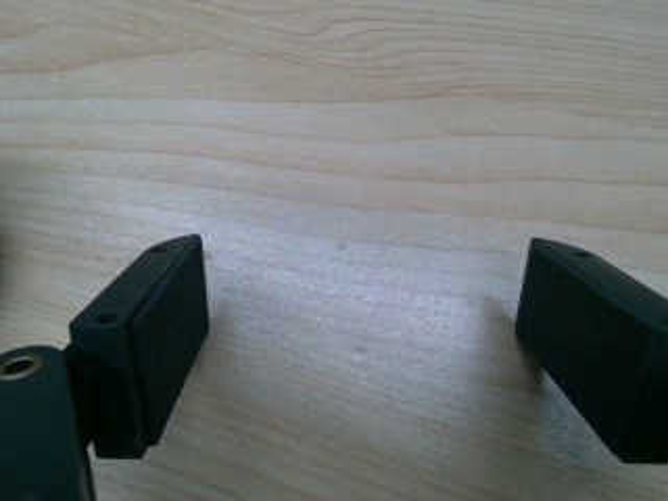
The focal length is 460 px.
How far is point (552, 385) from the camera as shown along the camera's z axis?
10.0 centimetres

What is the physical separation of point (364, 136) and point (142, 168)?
63mm

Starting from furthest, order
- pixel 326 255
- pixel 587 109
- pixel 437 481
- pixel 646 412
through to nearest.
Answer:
pixel 587 109 → pixel 326 255 → pixel 437 481 → pixel 646 412

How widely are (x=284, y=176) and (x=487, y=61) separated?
7.9 centimetres

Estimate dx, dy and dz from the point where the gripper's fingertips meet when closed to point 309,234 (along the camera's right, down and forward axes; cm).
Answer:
(-1.3, -1.0, 0.3)

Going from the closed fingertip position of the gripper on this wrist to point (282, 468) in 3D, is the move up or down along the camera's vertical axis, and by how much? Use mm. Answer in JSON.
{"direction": "down", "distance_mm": 37}

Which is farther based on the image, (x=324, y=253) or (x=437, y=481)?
(x=324, y=253)

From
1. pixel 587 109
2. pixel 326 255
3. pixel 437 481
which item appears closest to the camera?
pixel 437 481

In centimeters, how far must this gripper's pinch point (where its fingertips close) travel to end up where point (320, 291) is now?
1.1

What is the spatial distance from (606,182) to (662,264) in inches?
1.02

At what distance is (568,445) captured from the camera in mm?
94

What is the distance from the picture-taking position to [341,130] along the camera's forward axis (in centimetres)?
13.2

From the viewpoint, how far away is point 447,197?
0.123 m

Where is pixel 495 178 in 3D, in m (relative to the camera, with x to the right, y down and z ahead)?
(0.045, -0.020, 0.126)

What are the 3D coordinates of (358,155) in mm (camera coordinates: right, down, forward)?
(7, -27, 128)

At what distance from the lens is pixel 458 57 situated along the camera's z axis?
0.487 feet

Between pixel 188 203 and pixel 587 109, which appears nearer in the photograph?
pixel 188 203

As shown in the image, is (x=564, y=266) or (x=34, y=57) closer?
(x=564, y=266)

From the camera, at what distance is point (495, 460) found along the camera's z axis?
0.093 meters

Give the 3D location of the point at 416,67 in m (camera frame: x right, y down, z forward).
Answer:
(0.026, -0.059, 0.146)

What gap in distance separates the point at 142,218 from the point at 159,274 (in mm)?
48

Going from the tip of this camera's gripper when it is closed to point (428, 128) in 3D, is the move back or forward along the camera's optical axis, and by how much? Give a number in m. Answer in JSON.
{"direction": "forward", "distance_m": 0.021}

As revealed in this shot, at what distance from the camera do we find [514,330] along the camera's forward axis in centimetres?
10.6

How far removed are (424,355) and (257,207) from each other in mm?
56

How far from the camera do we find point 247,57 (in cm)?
14.6

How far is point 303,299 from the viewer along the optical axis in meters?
0.107

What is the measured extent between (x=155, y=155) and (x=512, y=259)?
3.93 inches
